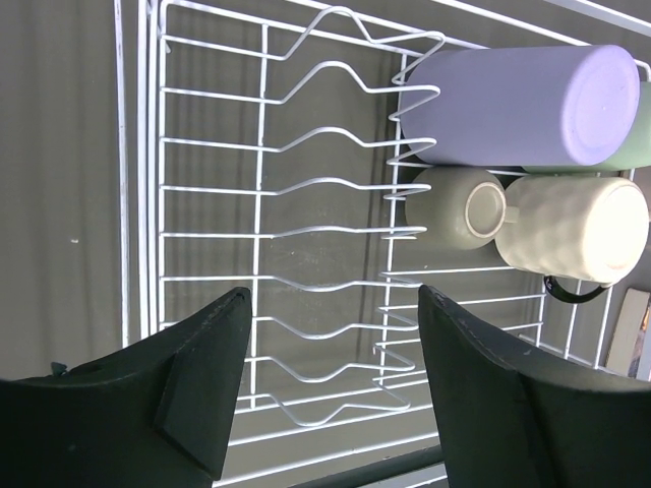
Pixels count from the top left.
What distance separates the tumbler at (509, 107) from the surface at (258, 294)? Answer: 21.1cm
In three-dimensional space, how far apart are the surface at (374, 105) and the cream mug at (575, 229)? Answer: 17.9cm
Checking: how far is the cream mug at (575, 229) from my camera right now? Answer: 29.3cm
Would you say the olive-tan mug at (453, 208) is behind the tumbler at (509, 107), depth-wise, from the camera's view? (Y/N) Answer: Y
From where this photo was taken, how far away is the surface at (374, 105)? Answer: 31.5cm
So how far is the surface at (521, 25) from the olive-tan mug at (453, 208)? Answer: 19.5cm
